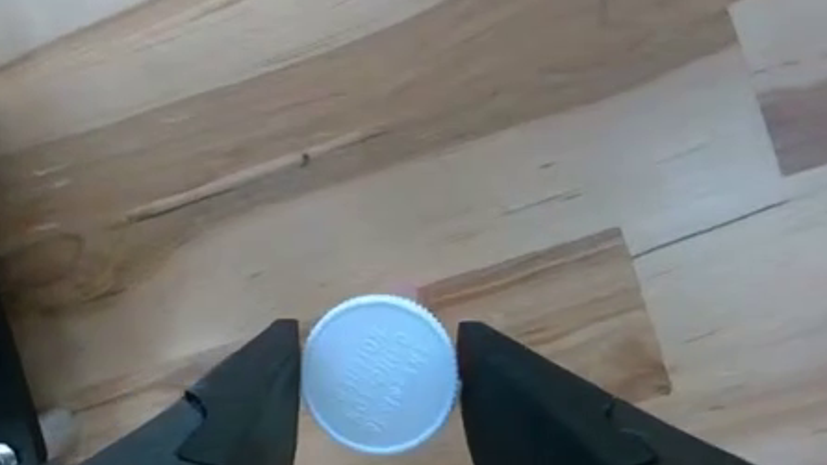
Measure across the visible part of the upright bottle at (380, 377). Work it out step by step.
Real span ≈ 2.7 cm
Edges: (380, 295), (380, 454)
Span in the image = 454 - 295 = 159 px
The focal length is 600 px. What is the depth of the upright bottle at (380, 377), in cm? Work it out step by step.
Depth = focal length × real span / span in the image = 600 × 2.7 / 159 = 10.2 cm
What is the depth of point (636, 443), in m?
0.06
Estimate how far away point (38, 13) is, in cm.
16.7
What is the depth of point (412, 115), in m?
0.15
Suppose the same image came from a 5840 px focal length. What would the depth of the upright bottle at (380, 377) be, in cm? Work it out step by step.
Depth = focal length × real span / span in the image = 5840 × 2.7 / 159 = 99.2 cm
